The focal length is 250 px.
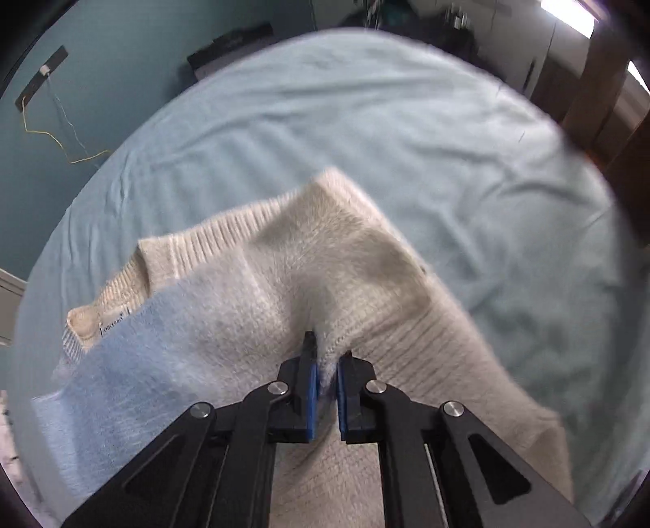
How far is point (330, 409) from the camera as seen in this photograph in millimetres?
109

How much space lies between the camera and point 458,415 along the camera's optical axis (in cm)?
6.2

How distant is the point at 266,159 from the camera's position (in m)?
0.218

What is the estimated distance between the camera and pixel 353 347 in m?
0.112

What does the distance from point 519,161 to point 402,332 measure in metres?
0.226

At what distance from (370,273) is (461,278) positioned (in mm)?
77

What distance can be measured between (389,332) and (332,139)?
186 mm

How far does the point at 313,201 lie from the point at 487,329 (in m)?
0.146

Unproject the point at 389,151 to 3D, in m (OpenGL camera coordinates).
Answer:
(0.057, 0.113, -0.199)

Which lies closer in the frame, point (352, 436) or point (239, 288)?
point (352, 436)

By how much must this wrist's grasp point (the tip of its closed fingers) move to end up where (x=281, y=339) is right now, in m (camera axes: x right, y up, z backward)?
(-0.026, 0.001, -0.010)

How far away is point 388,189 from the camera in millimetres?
186

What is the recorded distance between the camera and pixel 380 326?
11.5 cm

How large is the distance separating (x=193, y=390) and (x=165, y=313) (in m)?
0.059

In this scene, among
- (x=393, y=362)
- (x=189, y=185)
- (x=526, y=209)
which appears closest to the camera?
(x=393, y=362)

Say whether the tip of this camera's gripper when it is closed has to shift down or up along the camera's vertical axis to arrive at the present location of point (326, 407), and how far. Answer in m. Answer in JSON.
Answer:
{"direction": "down", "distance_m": 0.026}

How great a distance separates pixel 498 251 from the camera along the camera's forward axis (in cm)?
15.5

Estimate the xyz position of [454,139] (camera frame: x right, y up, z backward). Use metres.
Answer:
(0.126, 0.135, -0.194)

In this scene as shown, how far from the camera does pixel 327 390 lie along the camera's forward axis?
0.348ft

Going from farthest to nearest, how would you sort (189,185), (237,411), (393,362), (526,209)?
(189,185), (526,209), (393,362), (237,411)

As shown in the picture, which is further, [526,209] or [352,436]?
[526,209]

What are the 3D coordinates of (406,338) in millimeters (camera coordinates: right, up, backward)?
(40, -30, -118)

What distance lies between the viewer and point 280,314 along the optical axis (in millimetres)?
143

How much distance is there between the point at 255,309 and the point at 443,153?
0.204 metres

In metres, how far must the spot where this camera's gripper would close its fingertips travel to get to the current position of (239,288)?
0.070

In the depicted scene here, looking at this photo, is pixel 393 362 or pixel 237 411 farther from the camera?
pixel 393 362

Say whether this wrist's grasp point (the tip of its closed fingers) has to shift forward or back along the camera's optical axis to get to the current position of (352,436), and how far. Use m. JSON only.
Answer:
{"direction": "back", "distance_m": 0.062}
